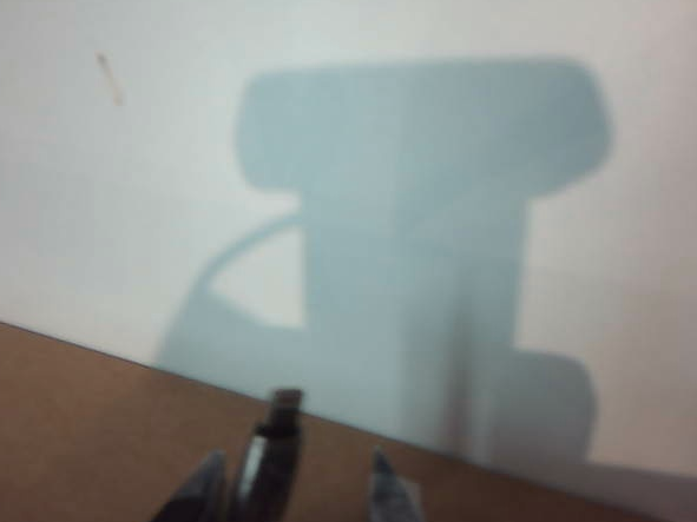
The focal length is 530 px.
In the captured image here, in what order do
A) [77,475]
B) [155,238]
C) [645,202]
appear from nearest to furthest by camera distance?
[645,202]
[77,475]
[155,238]

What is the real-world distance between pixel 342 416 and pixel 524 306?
6.3 cm

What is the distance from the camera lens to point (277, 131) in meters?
0.13

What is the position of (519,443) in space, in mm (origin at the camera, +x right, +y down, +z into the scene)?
(45, 48, 141)

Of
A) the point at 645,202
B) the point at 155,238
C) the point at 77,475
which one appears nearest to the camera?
the point at 645,202

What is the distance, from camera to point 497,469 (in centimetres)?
14.6

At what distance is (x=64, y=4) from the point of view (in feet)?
0.46

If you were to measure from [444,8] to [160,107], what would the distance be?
3.03 inches

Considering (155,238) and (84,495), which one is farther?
(155,238)

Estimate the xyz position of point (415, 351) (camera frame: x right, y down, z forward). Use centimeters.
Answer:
(1.8, 2.4, 14.2)

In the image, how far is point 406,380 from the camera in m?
0.15

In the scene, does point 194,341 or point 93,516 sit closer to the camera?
point 93,516

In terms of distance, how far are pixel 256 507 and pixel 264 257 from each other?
7.0 centimetres

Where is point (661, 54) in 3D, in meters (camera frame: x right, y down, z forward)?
(0.059, -0.039, 0.101)

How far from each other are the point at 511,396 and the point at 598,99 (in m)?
0.07

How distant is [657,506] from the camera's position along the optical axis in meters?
0.13

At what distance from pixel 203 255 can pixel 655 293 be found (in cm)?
11.5

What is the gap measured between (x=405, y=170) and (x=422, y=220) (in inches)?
0.51

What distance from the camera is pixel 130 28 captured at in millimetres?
137

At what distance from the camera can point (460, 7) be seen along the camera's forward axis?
0.361ft

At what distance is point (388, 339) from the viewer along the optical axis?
0.470ft

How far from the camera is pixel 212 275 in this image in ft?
0.51
